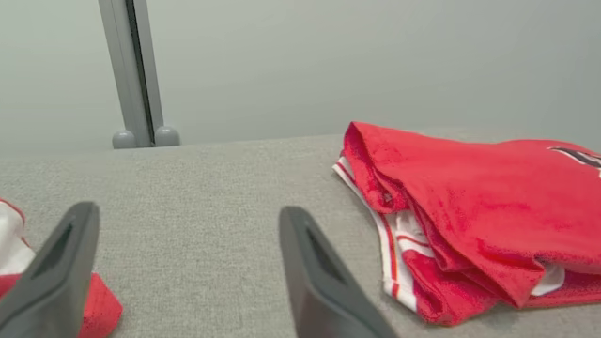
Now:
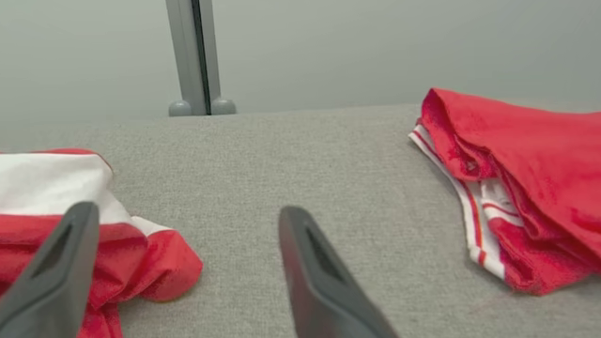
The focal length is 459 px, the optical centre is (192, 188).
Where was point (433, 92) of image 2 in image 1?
[353, 125]
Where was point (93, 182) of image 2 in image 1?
out of view
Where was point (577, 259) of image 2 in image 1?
[483, 289]
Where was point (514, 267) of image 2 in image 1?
[425, 299]
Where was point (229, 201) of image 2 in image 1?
[156, 238]
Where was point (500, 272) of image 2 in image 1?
[413, 305]
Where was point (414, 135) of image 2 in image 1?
[338, 167]
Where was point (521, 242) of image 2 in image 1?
[432, 274]
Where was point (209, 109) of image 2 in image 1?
[153, 138]
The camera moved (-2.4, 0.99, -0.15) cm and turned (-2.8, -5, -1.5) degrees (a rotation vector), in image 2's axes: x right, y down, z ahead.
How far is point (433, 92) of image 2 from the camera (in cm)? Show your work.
In image 1: (353, 125)
Lens distortion: small
With the camera's turn undone = (353, 125) rotated by (2.8, 5, 1.5) degrees = (403, 104)
Shift in x = 403 − 433 = -30 px
Pixels from centre = 403 − 192 = 211 px
Depth = (focal length × move right − pixels from centre × move ahead) ÷ shift = (459 × (-2.4) − 211 × (-0.15)) ÷ (-30) = (-1101.6 − (-31.65)) ÷ (-30) = -1069.95 ÷ (-30) = 35.7 cm
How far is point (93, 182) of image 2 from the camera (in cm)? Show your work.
In image 1: out of view, so can't triangulate
Depth ≈ 21.4 cm
